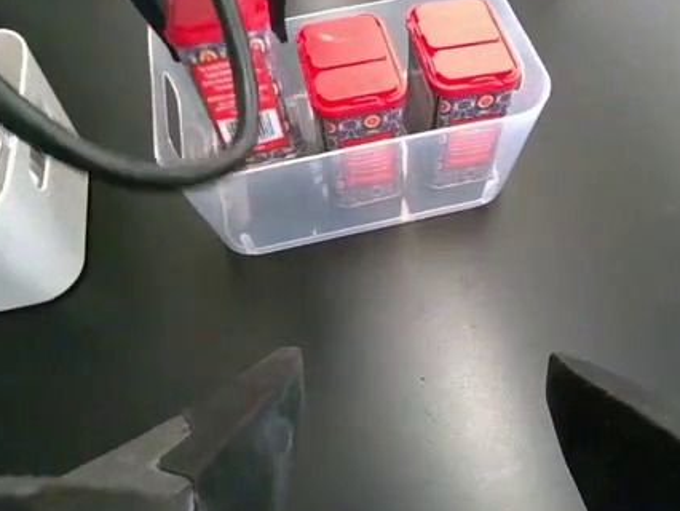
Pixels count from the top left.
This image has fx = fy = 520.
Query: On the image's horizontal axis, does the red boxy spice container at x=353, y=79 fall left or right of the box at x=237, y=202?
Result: Right.
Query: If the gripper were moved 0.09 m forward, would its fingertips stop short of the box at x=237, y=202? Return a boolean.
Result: True
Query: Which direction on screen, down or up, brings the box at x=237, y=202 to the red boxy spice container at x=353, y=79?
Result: Up.
